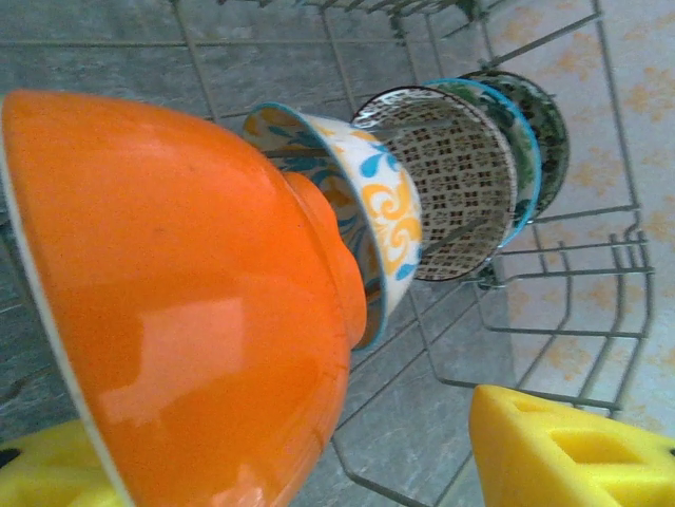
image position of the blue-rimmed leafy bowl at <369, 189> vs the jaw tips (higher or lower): Higher.
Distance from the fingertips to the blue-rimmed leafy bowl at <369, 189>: 0.08 m.
